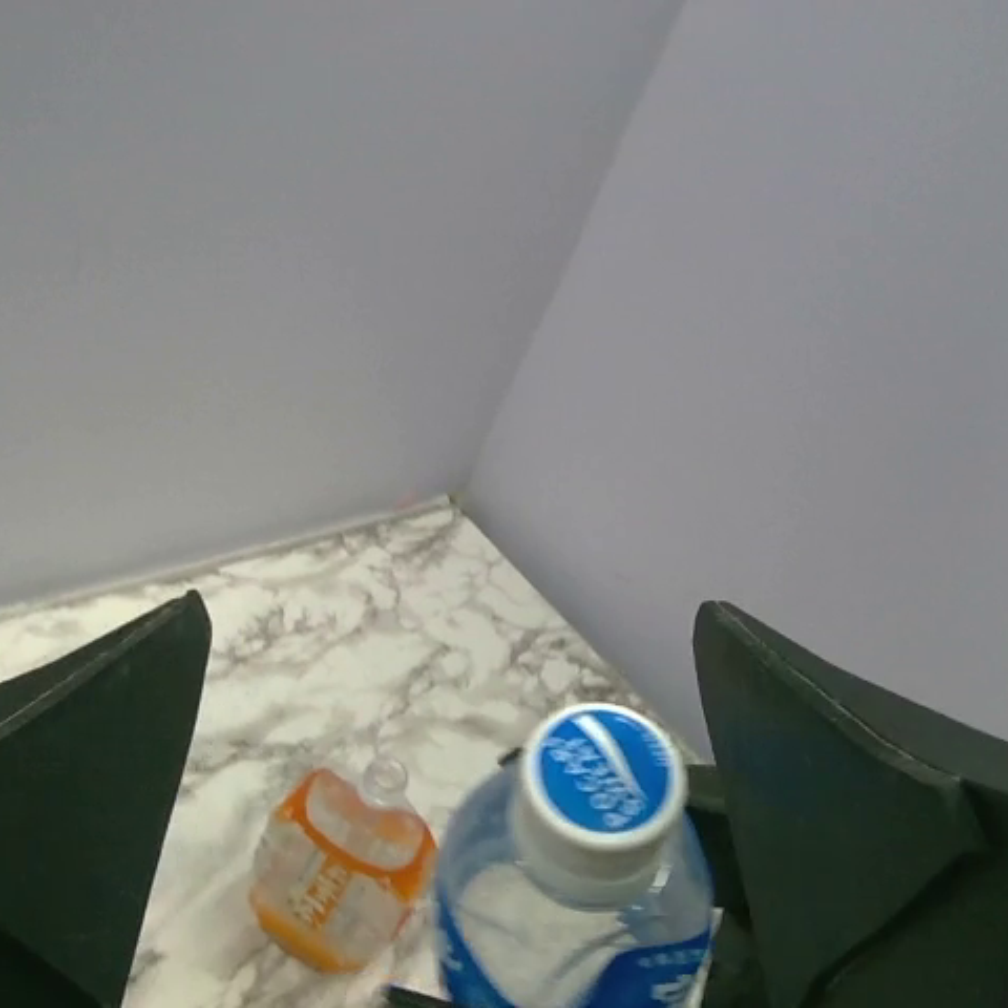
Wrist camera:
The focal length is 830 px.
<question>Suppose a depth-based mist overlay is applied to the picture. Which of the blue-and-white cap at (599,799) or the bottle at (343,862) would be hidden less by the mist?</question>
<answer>The blue-and-white cap.</answer>
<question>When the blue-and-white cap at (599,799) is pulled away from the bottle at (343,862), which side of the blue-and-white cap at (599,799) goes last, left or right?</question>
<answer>Left.</answer>
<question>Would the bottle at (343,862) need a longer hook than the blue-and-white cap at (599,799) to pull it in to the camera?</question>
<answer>Yes.</answer>
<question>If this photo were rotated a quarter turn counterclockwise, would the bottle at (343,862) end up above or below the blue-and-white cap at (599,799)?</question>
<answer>Below.</answer>
